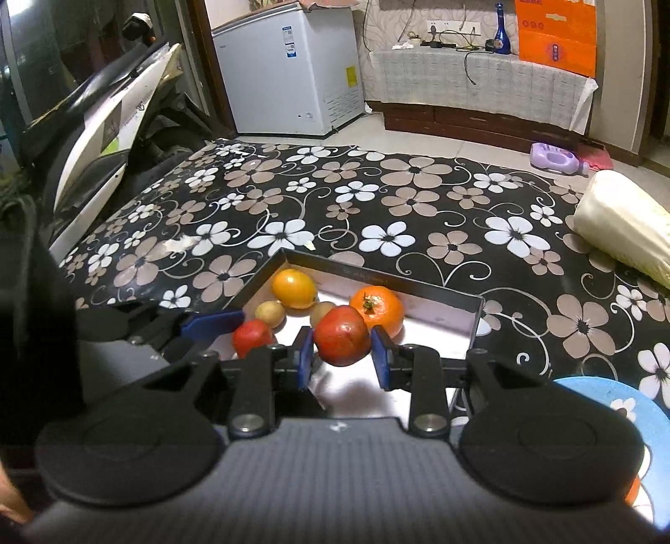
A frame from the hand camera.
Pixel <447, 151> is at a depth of 150 cm.
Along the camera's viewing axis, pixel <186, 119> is 117 cm out.
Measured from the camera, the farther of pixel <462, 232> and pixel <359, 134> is pixel <359, 134>.
